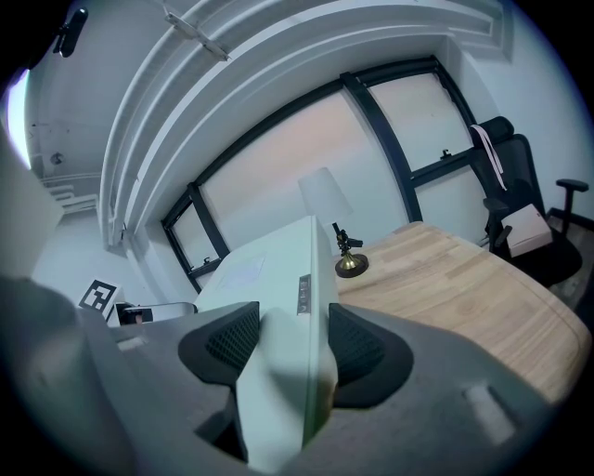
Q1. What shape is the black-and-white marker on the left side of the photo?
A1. The marker is square.

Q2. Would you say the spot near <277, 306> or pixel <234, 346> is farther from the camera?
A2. The spot near <277, 306> is the farther one.

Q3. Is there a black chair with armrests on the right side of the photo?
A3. Yes, a black chair with armrests is on the right.

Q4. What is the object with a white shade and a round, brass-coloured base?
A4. It is a table lamp.

